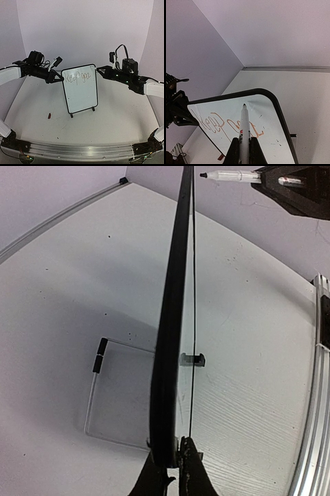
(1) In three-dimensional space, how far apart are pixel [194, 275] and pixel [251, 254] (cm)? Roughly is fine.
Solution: 24 centimeters.
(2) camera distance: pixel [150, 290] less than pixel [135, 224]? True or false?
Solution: True.
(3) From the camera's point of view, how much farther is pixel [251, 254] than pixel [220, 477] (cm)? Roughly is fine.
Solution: 31 centimeters.
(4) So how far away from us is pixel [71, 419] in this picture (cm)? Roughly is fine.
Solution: 30 centimeters.
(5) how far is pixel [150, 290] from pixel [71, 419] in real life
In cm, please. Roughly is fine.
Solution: 28 centimeters.
